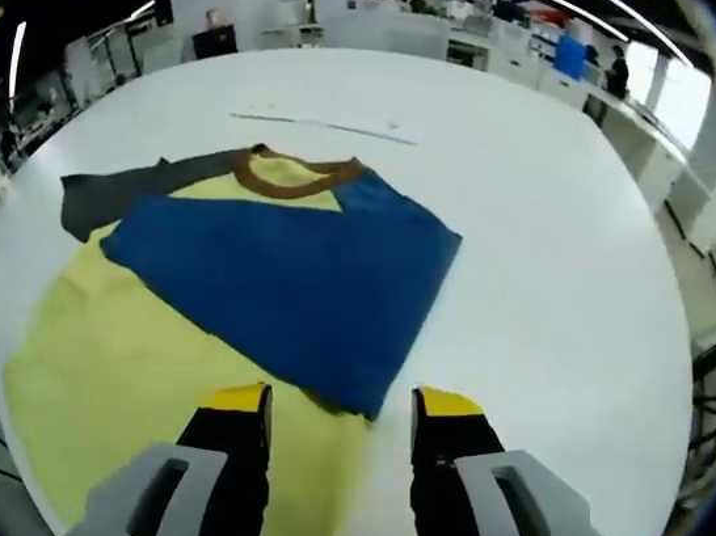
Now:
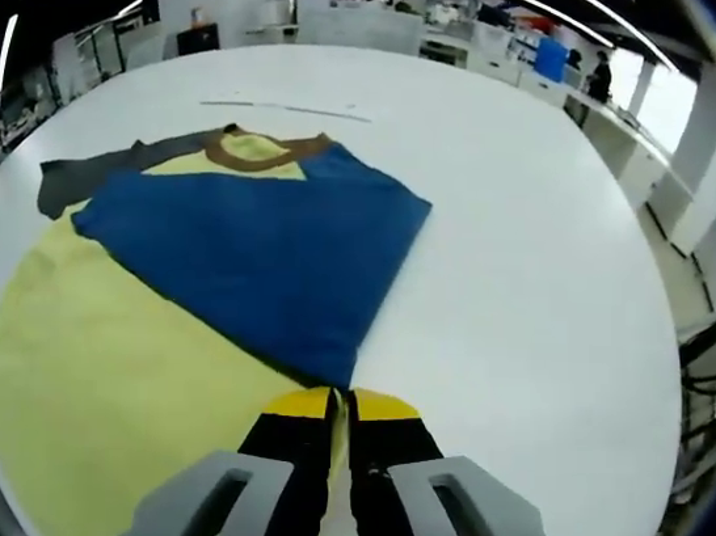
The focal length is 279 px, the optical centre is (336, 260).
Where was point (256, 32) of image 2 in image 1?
[273, 32]
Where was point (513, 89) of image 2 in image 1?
[535, 93]
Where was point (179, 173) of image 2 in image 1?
[208, 198]
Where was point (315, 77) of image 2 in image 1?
[341, 87]
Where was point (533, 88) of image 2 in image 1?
[554, 88]
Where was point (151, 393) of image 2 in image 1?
hidden
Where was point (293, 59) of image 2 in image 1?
[315, 66]
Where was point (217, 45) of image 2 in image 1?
[234, 47]
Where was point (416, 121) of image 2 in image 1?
[448, 139]
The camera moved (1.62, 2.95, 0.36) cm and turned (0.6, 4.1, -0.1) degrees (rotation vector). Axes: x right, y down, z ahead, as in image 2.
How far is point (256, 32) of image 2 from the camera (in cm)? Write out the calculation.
In image 1: (273, 32)
Lens distortion: too large to triangulate
Estimated depth ≈ 190.3 cm
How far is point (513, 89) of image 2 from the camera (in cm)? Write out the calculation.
In image 1: (535, 93)
Lens distortion: too large to triangulate
Estimated depth ≈ 56.0 cm
